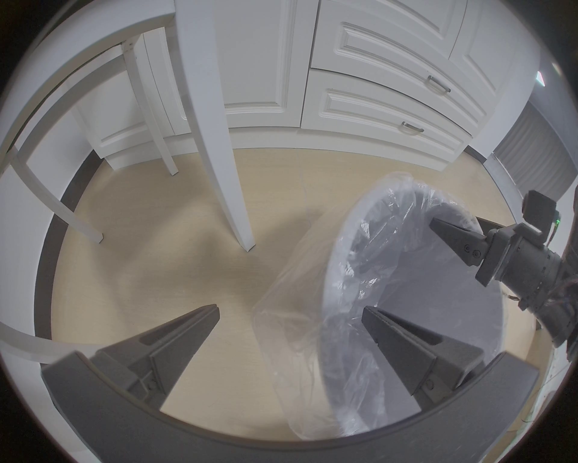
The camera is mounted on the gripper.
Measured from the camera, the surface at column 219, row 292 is 11.3 inches away.
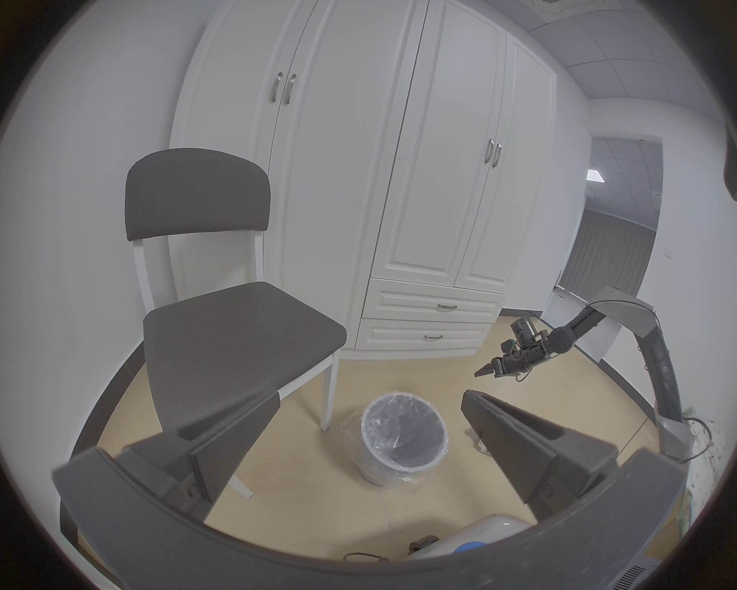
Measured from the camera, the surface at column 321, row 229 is 25.8 inches away.
